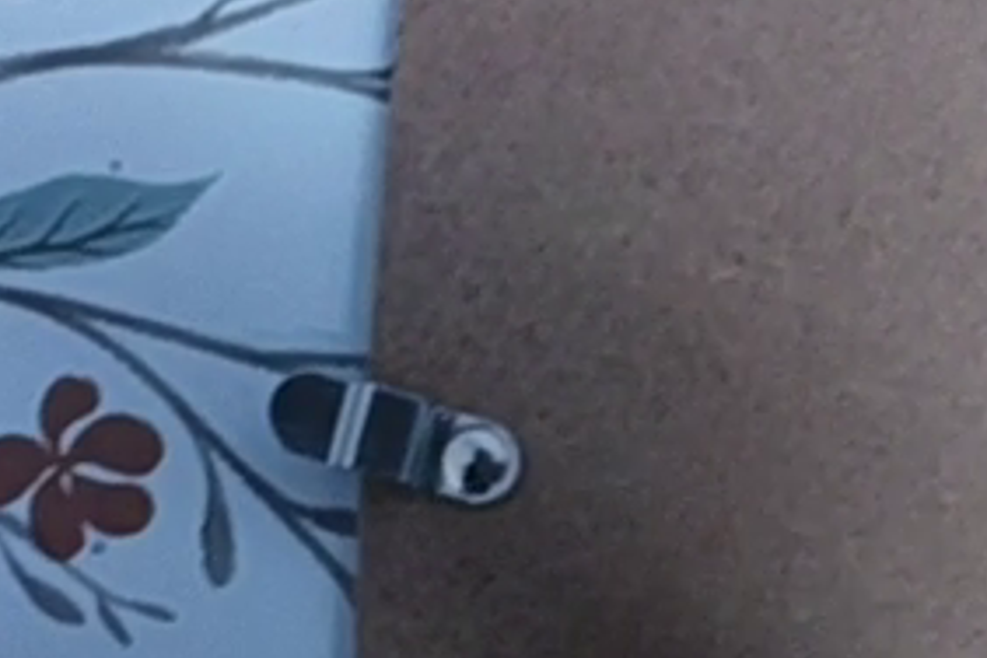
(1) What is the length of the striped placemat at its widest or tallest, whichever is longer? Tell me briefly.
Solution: I can't spot any striped placemat.
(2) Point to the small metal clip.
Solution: [397, 435]
